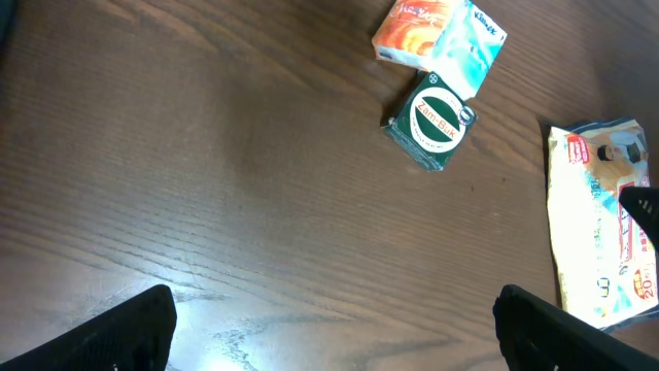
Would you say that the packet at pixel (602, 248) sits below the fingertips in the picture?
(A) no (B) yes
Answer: (A) no
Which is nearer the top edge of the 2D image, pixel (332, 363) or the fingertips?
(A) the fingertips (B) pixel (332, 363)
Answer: (A) the fingertips
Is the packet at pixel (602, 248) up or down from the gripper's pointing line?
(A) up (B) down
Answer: (B) down
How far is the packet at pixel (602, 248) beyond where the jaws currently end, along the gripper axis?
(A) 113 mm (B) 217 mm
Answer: (B) 217 mm
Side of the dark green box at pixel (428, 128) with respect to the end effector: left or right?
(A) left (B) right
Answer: (B) right
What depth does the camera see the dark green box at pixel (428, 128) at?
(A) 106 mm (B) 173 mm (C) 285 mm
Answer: (C) 285 mm
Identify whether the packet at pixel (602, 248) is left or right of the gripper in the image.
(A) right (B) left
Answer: (A) right
